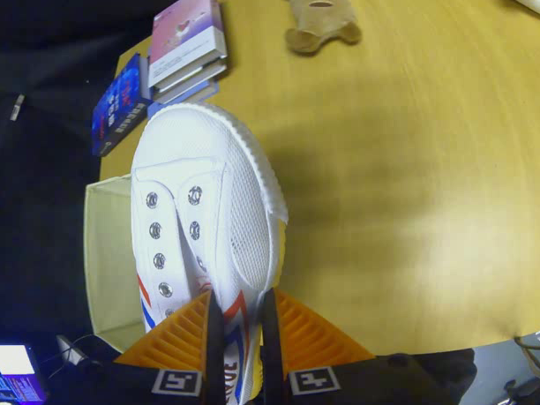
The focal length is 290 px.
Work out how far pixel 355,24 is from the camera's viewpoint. Roughly 13.2 inches
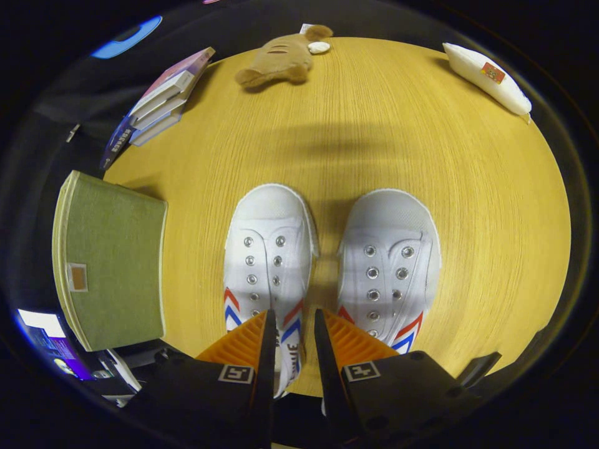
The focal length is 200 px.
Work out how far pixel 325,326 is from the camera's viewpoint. Roughly 4.6 inches
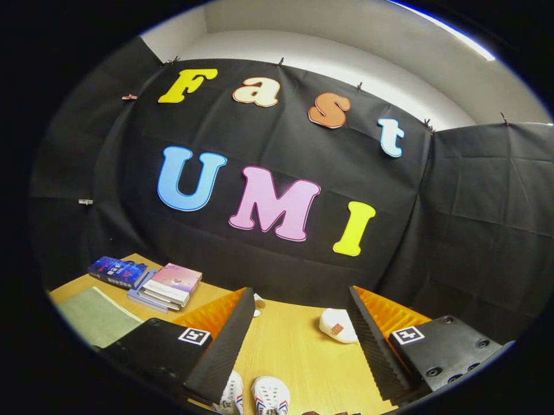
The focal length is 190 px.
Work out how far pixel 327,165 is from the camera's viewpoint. Roughly 33.0 inches
